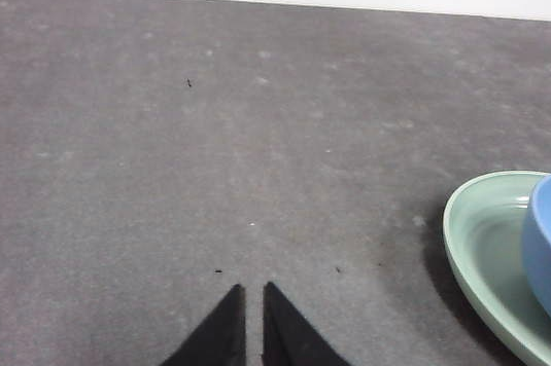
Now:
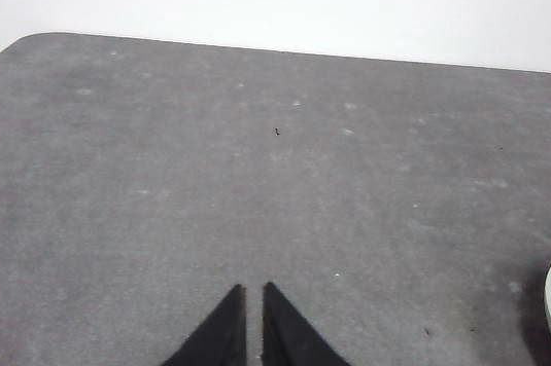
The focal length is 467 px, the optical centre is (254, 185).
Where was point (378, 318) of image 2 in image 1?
[292, 262]
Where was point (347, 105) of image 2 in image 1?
[261, 53]
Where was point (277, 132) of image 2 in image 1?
[189, 83]
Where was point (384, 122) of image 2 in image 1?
[298, 70]
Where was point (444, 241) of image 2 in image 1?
[354, 183]
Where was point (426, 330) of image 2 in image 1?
[337, 269]
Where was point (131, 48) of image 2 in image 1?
out of view
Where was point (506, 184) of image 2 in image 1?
[412, 124]
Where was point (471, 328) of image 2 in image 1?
[378, 263]
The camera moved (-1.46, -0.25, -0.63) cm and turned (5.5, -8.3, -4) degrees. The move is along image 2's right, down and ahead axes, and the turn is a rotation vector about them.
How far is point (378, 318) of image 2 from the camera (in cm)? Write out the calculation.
Same point in image 1: (292, 262)
Lens distortion: small
Without the rotation = (292, 262) rotated by (-5.5, 8.3, 4) degrees = (356, 316)
Disparity in x = 356 - 378 = -22 px
Pixels from centre = 356 - 254 = 102 px
Depth = (focal length * move right - pixels from centre * move ahead) / disparity = (467 * (-1.46) - 102 * (-0.63)) / (-22) = (-681.82 - (-64.26)) / (-22) = -617.56 / (-22) = 28.1 cm
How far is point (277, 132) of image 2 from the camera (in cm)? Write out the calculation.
Same point in image 1: (189, 83)
Lens distortion: small
Without the rotation = (189, 83) rotated by (-5.5, 8.3, 4) degrees = (263, 128)
Disparity in x = 263 - 277 = -14 px
Pixels from centre = 263 - 254 = 9 px
Depth = (focal length * move right - pixels from centre * move ahead) / disparity = (467 * (-1.46) - 9 * (-0.63)) / (-14) = (-681.82 - (-5.67)) / (-14) = -676.15 / (-14) = 48.3 cm
